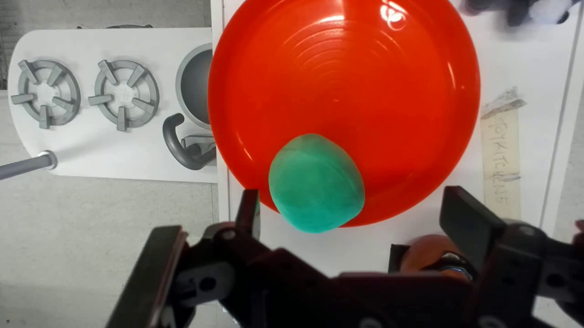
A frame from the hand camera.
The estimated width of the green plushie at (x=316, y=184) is 56 mm.
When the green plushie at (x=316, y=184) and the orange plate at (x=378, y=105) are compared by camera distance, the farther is the orange plate.
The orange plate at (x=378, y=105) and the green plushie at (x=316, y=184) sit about 85 mm from each other.
